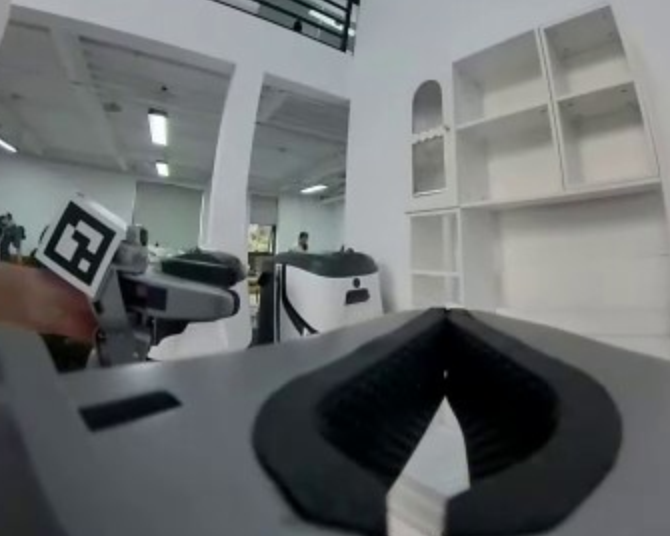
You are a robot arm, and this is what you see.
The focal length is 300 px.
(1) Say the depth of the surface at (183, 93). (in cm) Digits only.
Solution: 302.9
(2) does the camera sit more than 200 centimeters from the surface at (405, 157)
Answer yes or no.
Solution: No
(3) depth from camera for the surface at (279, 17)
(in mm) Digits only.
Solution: 2310
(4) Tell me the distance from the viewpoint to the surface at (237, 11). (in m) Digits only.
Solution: 1.861
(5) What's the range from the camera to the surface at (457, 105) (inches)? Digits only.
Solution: 39.5
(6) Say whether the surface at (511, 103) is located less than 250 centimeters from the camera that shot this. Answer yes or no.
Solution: Yes
